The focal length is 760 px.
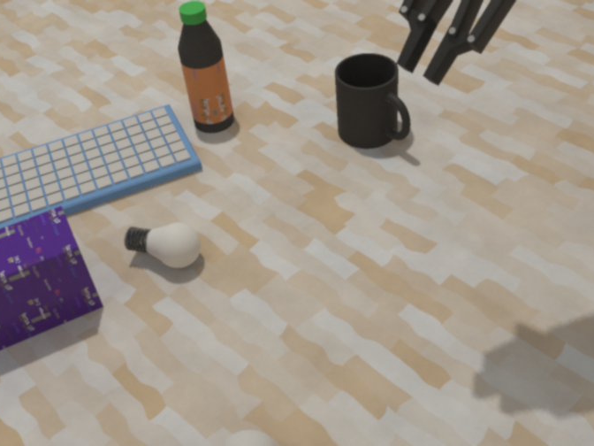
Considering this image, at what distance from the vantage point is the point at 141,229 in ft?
2.577

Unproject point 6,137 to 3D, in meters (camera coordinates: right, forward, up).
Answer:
(-0.374, 0.971, 0.110)

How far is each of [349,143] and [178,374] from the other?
35.6 cm

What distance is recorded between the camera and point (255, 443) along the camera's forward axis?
58.3 cm

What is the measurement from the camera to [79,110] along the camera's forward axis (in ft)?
3.281

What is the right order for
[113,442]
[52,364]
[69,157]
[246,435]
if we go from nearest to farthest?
[246,435] → [113,442] → [52,364] → [69,157]

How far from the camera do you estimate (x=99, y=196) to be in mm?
857

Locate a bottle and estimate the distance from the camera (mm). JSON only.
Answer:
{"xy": [204, 70], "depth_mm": 876}

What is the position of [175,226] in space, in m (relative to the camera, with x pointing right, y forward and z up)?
(-0.123, 0.765, -0.003)

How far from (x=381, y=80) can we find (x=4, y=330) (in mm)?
501

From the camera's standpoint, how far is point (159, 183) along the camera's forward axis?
0.880 metres

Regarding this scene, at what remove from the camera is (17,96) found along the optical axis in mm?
1034

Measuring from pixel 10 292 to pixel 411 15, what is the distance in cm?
42.9

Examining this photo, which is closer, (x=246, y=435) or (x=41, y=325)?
(x=246, y=435)

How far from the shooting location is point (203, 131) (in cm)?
94.2

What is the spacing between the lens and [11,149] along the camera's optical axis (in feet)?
3.122

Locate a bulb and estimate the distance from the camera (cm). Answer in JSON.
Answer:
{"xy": [165, 243], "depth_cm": 75.6}

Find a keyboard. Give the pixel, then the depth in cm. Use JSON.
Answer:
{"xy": [40, 183], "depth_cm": 87.7}

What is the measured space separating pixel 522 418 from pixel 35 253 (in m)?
0.452

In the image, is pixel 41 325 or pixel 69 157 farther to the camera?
pixel 69 157
